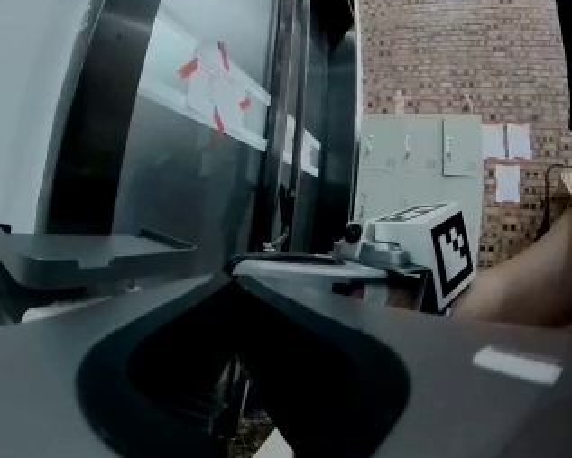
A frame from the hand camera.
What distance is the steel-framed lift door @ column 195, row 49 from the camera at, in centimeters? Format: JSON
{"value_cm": 60.4}
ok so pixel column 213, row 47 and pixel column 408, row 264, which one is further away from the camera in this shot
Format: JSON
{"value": "pixel column 213, row 47"}
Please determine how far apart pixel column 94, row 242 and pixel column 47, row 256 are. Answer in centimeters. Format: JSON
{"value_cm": 9.0}
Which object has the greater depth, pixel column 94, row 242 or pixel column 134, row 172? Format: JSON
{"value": "pixel column 134, row 172"}
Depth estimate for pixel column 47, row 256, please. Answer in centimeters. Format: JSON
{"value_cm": 13.1}
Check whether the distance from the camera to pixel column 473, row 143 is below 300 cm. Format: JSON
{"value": true}
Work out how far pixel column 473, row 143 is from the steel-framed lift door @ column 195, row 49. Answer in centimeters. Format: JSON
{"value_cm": 244.9}
